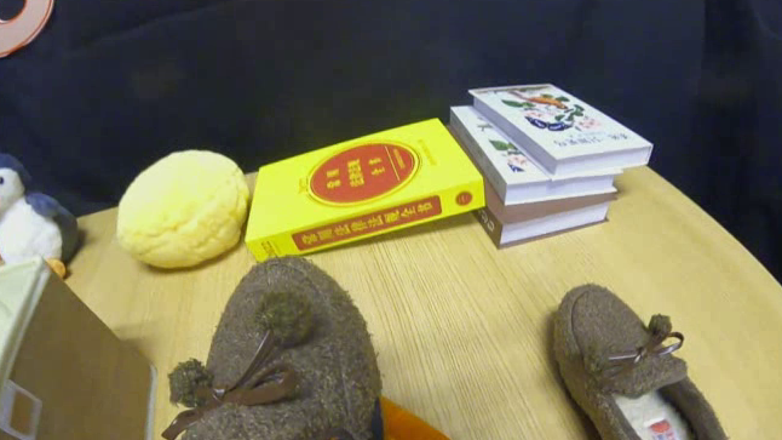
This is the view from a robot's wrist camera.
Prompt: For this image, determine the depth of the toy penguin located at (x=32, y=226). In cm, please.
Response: about 41.5 cm

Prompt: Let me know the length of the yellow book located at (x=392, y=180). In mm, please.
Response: about 266 mm

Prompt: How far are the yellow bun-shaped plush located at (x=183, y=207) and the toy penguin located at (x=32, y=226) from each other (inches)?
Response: about 10.9 in

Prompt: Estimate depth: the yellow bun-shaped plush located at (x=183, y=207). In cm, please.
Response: about 39.1 cm

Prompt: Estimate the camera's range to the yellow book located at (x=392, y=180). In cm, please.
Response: about 44.5 cm

